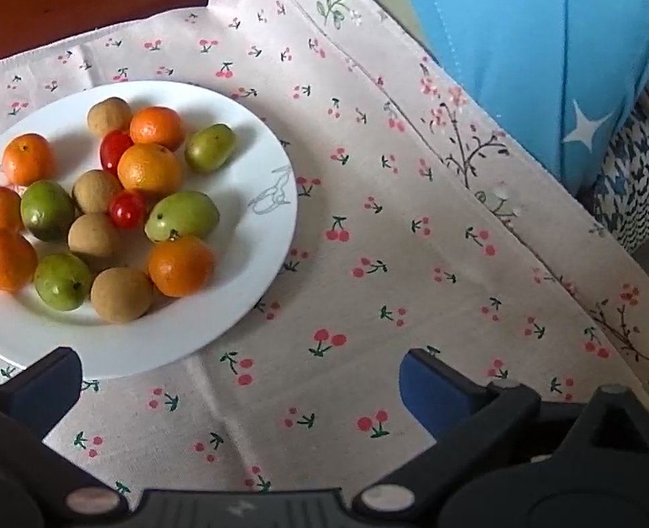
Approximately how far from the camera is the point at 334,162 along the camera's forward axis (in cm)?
30.0

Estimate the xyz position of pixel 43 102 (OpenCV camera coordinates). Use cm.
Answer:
(-19.9, -11.7, 30.6)

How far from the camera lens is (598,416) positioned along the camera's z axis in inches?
3.05

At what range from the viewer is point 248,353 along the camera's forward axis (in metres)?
0.228

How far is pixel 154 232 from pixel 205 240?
0.026 metres

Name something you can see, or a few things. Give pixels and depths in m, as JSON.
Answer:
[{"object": "white plate", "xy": [226, 293], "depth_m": 0.231}]

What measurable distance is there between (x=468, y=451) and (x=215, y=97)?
0.279 metres

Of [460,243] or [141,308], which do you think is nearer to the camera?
[141,308]

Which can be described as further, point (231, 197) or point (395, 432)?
point (231, 197)

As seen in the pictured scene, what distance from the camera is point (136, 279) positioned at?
0.214 meters

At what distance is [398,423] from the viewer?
0.706 feet

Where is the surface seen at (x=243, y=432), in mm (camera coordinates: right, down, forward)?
(-33, 73, 207)

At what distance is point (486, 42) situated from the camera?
0.608 feet

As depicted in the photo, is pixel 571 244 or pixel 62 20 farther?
pixel 62 20

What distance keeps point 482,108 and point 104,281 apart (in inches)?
7.24

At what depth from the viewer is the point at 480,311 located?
0.248 metres

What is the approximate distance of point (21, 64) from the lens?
32.2cm

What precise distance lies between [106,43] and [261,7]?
0.414 feet
